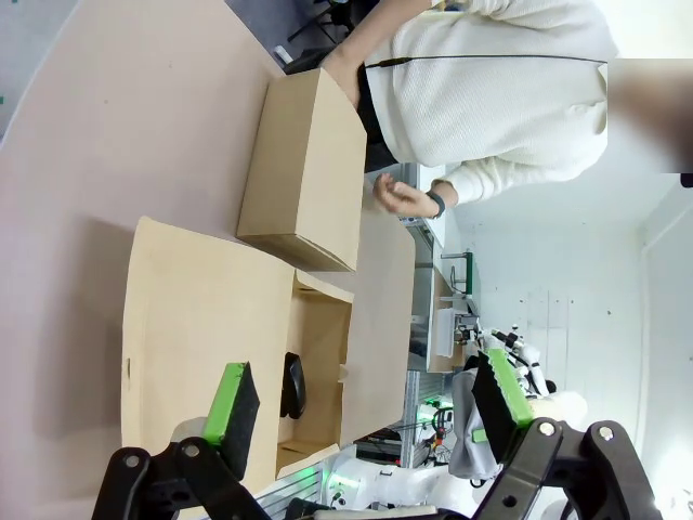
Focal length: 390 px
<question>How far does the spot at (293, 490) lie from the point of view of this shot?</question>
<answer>0.850 m</answer>
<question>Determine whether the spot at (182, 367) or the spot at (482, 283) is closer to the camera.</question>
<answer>The spot at (182, 367)</answer>
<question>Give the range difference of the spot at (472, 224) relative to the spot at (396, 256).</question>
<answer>2.583 m</answer>
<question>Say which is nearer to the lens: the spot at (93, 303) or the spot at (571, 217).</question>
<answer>The spot at (93, 303)</answer>
